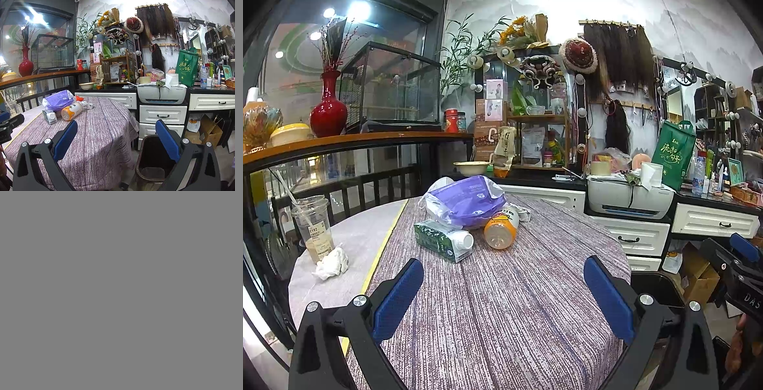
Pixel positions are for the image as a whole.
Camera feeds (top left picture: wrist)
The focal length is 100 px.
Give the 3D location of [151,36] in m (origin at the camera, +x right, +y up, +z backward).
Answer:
(0.407, 0.713, -0.957)

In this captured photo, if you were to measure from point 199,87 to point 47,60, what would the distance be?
1.805 meters

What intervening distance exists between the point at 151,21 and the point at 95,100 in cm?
111.4

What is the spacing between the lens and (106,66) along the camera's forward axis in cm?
116.5

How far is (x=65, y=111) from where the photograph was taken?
37.0 centimetres

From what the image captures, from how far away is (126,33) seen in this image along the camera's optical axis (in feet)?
3.342

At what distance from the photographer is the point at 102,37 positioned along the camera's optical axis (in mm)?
1221

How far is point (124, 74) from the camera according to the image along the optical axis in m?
1.134

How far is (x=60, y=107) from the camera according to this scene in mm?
391

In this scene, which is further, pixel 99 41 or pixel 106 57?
pixel 99 41

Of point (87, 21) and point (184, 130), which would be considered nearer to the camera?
point (184, 130)

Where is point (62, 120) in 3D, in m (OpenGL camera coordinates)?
(-0.265, -0.118, -0.396)

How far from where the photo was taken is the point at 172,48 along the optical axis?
91.2 cm

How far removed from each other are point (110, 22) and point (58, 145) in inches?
57.41

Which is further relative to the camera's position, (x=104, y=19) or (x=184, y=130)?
(x=104, y=19)

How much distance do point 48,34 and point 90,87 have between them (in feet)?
3.018

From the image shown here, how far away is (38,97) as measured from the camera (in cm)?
115.1
